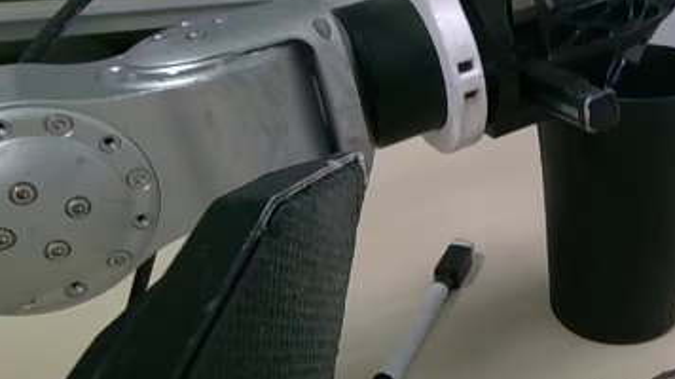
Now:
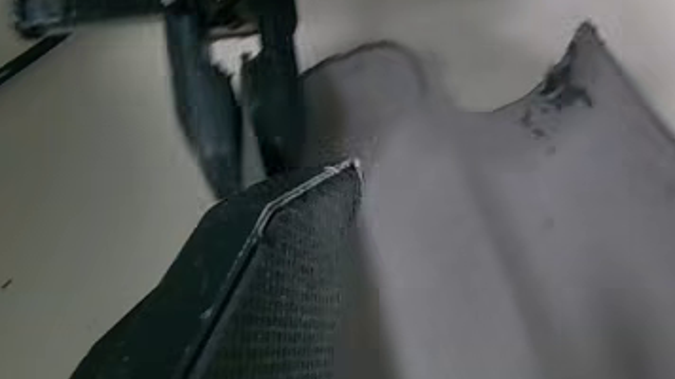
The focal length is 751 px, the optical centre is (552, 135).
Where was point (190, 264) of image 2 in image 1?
on the gripper
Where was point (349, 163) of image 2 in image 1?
on the gripper
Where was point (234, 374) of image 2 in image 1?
on the gripper
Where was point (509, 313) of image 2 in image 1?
out of view
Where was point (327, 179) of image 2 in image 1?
on the gripper
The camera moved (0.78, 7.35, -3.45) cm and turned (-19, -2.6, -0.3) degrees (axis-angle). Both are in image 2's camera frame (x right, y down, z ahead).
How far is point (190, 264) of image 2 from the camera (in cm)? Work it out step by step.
In image 1: it moves with the camera, so can't triangulate
Depth ≈ 6.8 cm
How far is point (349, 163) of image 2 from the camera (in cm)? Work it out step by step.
In image 1: it moves with the camera, so can't triangulate
Depth ≈ 9.7 cm
